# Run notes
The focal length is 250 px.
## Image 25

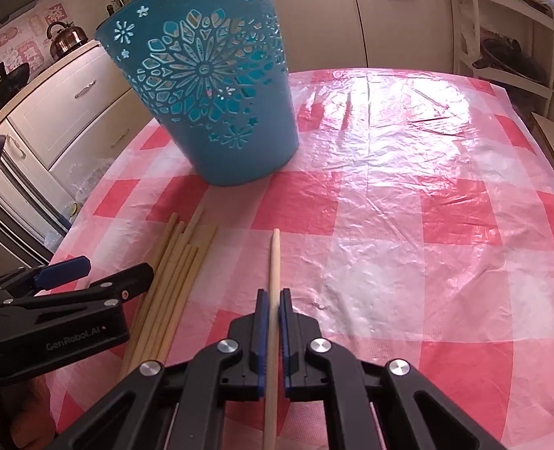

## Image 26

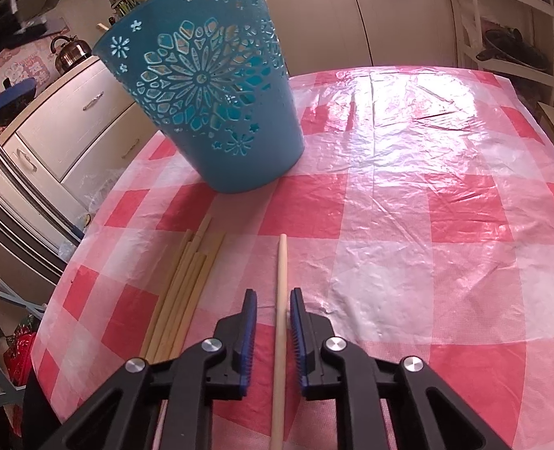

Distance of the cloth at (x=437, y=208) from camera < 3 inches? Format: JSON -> {"answer": false}
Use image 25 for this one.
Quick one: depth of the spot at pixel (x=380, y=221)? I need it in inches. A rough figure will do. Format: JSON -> {"answer_in": 6}
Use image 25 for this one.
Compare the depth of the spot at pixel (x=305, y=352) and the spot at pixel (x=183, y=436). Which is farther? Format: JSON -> {"answer": "spot at pixel (x=305, y=352)"}
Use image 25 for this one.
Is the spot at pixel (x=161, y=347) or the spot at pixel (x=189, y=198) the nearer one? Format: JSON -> {"answer": "spot at pixel (x=161, y=347)"}
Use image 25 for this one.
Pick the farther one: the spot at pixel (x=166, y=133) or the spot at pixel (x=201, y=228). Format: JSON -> {"answer": "spot at pixel (x=166, y=133)"}
